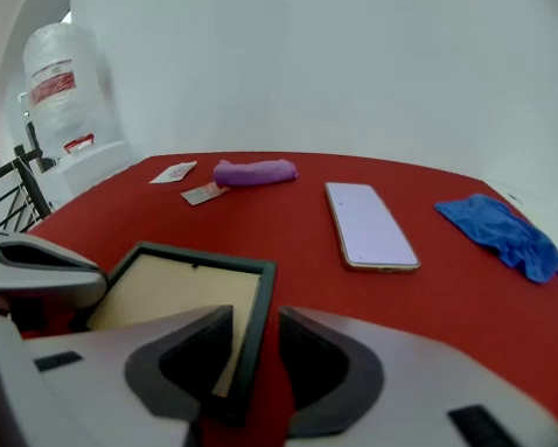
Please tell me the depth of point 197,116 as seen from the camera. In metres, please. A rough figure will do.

0.46m

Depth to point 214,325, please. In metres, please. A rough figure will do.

0.08m

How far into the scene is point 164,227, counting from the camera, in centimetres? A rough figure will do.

20cm

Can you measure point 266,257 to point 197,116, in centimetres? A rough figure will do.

52cm

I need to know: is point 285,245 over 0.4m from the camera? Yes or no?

no

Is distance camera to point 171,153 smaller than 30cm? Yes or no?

no

